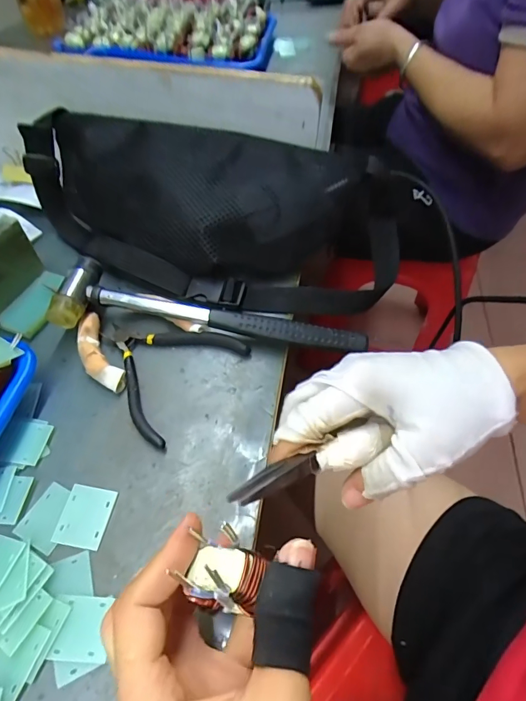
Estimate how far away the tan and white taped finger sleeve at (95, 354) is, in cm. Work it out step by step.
Edge pixels: (82, 319), (117, 394)
Real size: about 6.4 cm
Size in pixels = sqrt((117 - 82)^2 + (394 - 319)^2) = 83 px
Focal length: about 410 px
Depth = focal length * real size / size in pixels = 410 * 6.4 / 83 = 31.6 cm
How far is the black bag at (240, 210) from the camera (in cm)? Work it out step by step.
Edge pixels: (23, 168), (403, 231)
Real size: about 35.0 cm
Size in pixels = sqrt((403 - 23)^2 + (231 - 168)^2) = 385 px
Depth = focal length * real size / size in pixels = 410 * 35.0 / 385 = 37.3 cm
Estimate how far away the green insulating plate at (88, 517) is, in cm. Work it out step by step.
Edge pixels: (95, 487), (73, 547)
Real size: about 4.0 cm
Size in pixels = sqrt((95 - 73)^2 + (547 - 487)^2) = 64 px
Depth = focal length * real size / size in pixels = 410 * 4.0 / 64 = 25.6 cm
